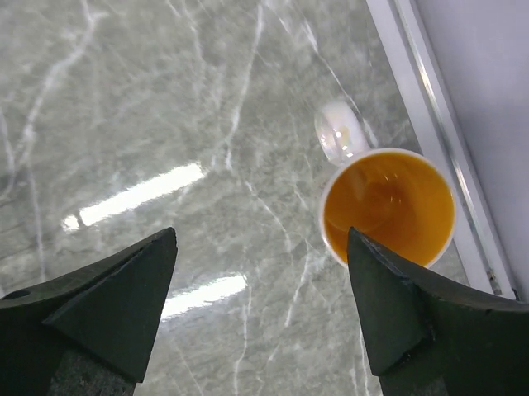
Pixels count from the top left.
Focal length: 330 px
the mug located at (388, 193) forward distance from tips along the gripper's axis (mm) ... 122
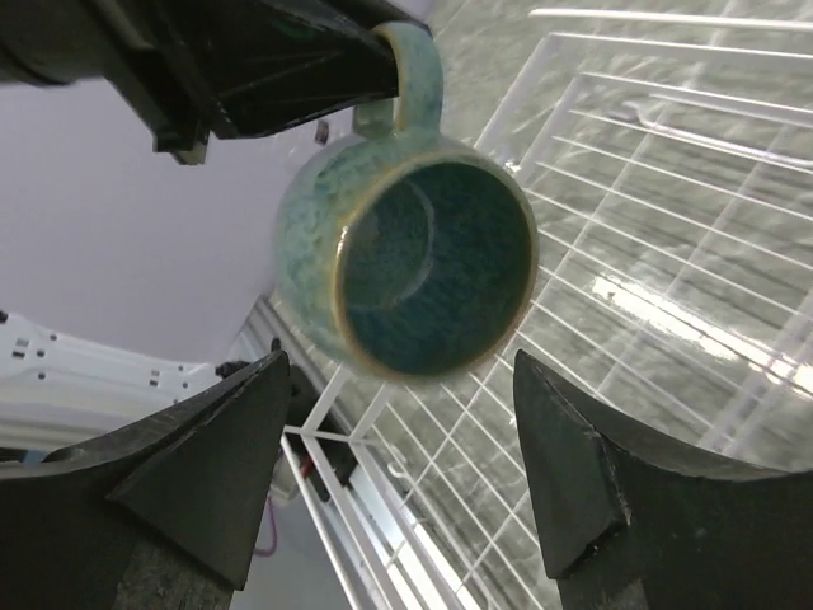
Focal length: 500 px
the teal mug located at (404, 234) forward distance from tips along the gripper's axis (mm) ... 95
